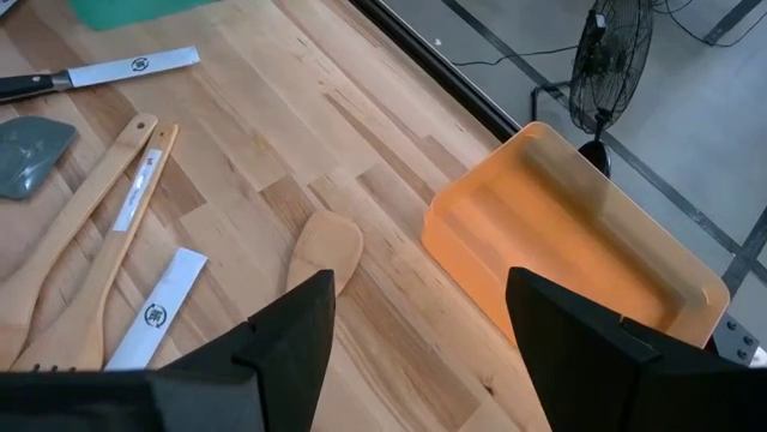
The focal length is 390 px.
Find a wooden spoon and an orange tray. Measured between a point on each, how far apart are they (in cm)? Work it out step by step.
Wooden spoon: pixel (328, 245), depth ≈ 38.1 cm
Orange tray: pixel (533, 214), depth ≈ 44.4 cm
Difference across the image ≈ 22.6 cm
Depth difference = 44.4 - 38.1 = 6.3 cm
Straight-line distance = √(difference across the image² + depth difference²) = √(22.6² + 6.3²) = 23.5 cm
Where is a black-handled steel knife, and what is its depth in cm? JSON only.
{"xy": [19, 88], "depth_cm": 37.6}
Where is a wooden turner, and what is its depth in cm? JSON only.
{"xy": [67, 348], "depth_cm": 29.3}
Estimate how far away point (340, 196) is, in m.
0.408
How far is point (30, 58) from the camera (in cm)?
40.8
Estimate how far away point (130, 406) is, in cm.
3.5
